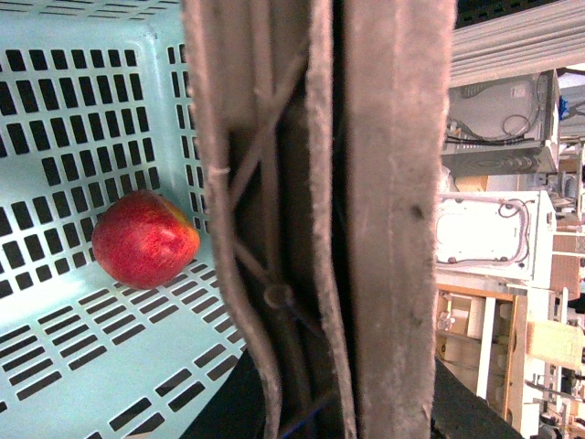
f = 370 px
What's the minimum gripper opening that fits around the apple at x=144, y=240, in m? 0.068m
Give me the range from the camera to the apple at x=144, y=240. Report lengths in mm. 260mm
